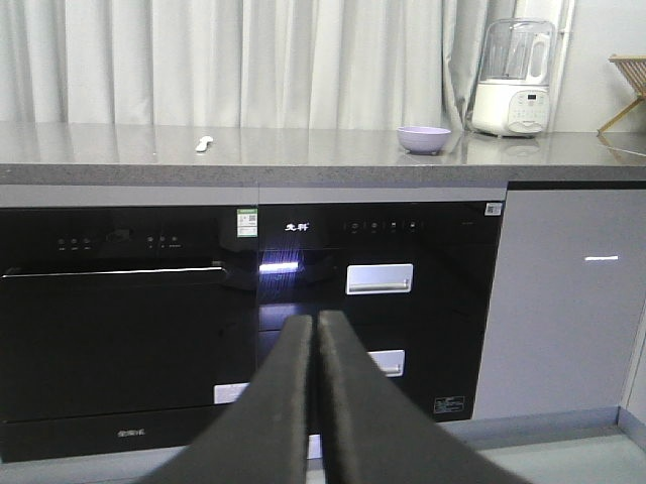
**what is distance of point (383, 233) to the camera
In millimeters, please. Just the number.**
1122

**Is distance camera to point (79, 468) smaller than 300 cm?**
yes

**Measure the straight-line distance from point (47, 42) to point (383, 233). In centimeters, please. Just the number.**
117.7

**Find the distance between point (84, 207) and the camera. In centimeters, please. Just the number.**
102.6

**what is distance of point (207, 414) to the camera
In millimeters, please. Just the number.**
1235

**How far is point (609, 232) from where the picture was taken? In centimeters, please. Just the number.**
124.2

